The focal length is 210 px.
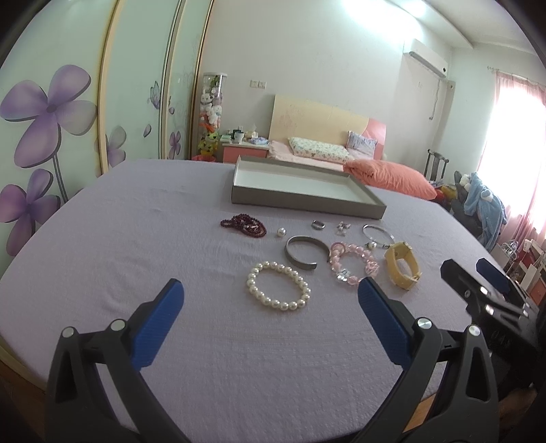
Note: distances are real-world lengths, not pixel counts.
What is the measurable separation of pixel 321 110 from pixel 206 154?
1.378 m

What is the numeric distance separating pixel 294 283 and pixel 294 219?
14.6cm

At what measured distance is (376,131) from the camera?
7.431 feet

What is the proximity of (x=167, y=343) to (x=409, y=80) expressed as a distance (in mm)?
3392

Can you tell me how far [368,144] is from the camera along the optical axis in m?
2.228

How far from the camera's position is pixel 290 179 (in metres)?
0.524

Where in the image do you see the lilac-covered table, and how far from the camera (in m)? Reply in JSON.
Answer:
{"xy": [137, 239], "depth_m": 0.249}

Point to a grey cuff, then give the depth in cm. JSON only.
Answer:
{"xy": [304, 254], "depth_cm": 28.8}

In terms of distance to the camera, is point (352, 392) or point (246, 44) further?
point (246, 44)

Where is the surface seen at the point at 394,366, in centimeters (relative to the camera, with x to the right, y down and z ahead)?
(12.8, 15.0, 15.1)

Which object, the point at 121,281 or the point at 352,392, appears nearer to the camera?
the point at 352,392

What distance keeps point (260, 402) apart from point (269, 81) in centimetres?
248.3

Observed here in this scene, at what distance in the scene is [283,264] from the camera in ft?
0.867

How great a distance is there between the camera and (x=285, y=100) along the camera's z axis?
2.018 meters

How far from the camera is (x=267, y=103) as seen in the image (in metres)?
2.064

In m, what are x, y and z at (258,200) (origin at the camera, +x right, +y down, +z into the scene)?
(-0.024, -0.040, 0.374)

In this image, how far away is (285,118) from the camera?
2115mm

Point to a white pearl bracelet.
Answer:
(278, 290)

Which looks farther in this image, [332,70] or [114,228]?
[332,70]

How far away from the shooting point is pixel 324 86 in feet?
6.572
